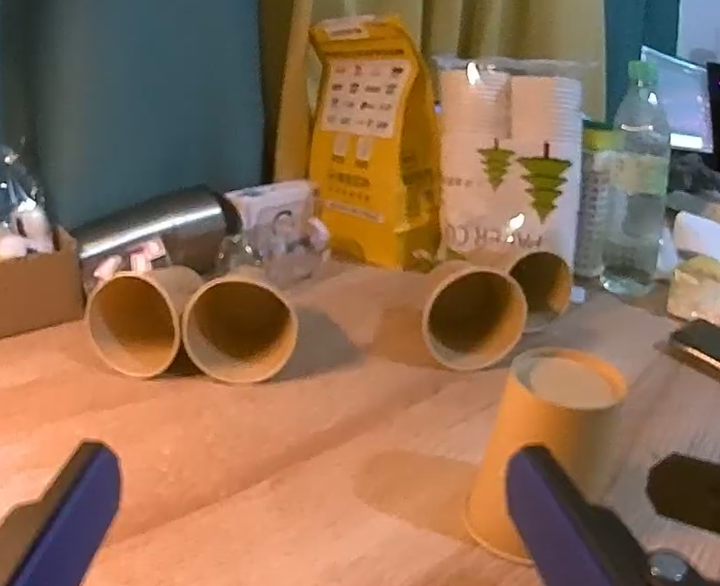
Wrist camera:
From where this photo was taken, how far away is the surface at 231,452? 0.285 m
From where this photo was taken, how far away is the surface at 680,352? 0.404 m
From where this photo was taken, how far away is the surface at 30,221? 0.433 m
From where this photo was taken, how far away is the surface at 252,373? 0.361 m
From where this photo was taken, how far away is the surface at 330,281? 0.547 m
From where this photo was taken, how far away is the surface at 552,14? 0.824 m
